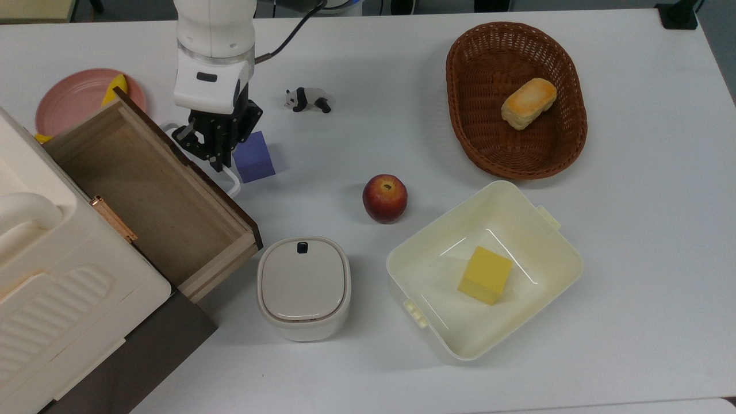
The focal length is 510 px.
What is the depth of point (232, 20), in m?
0.53
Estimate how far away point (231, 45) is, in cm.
56.1
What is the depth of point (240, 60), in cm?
58.2
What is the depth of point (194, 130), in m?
0.67
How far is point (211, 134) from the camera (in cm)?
69.0
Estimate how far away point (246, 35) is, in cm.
57.1
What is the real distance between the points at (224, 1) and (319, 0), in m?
0.14
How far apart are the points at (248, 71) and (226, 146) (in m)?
0.17
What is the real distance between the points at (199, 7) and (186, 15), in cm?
2.3
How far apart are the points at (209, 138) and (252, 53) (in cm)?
16.5
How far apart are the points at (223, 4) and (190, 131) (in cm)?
20.3
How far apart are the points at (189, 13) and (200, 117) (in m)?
0.16
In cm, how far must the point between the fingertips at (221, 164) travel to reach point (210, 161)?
2.7
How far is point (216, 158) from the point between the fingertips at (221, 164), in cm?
3.0
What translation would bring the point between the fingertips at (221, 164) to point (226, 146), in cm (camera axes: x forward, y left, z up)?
-3.2, -1.7, 2.4
